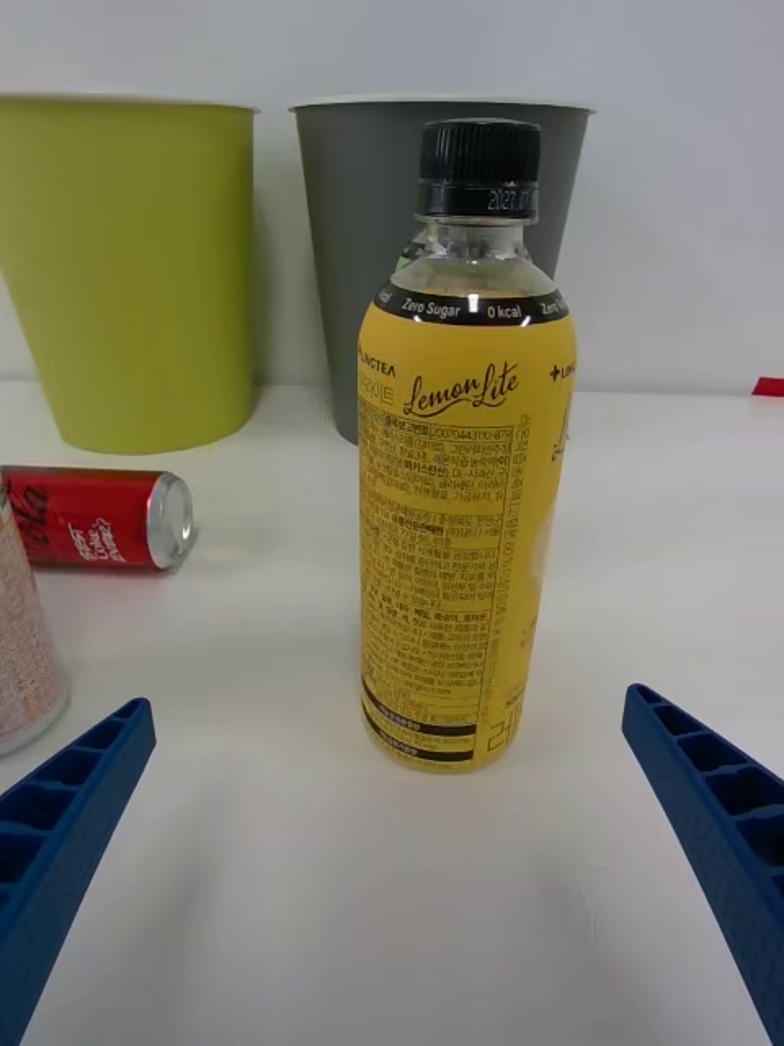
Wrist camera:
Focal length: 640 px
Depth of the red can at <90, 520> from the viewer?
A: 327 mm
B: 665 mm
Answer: A
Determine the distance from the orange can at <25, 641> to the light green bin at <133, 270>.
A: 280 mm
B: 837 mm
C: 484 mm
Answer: A
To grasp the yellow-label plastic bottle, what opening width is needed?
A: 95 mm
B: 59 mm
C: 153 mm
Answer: B
